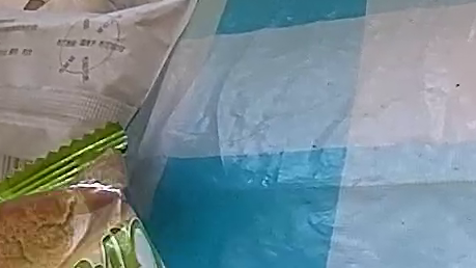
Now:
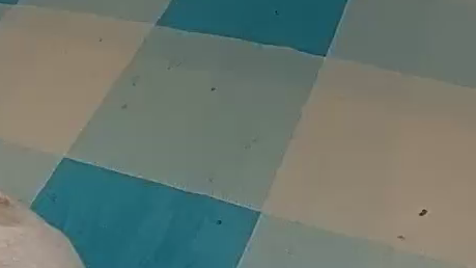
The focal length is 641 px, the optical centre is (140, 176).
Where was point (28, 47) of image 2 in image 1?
out of view
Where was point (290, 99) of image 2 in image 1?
out of view
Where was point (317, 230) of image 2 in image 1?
out of view
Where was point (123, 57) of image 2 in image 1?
out of view
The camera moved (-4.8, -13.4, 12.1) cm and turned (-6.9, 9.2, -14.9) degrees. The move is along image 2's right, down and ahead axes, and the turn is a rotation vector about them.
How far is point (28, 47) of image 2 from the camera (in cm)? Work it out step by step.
Match in image 1: out of view, so can't triangulate
Estimated depth ≈ 20.5 cm
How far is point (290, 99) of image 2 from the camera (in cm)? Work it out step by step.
Match in image 1: out of view, so can't triangulate
Estimated depth ≈ 16.9 cm
